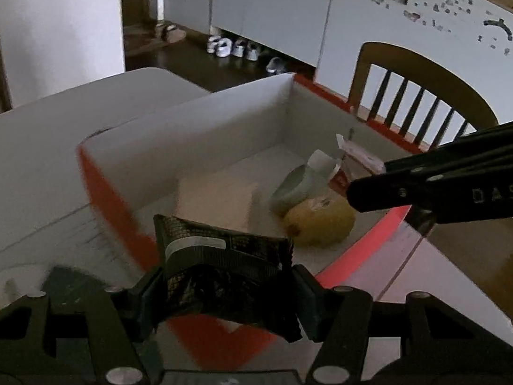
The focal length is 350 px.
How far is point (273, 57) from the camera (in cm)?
235.3
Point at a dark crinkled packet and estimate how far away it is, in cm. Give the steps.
Location: (227, 274)
Opposite edges: (219, 317), (236, 231)
Size in pixels = √((236 − 219)² + (317 − 231)²) = 88 px
Physical size ≈ 3.7 cm
Distance from the camera = focal length × physical size / size in pixels = 350 × 3.7 / 88 = 14.7 cm
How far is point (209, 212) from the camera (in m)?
0.32
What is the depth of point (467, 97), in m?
0.70
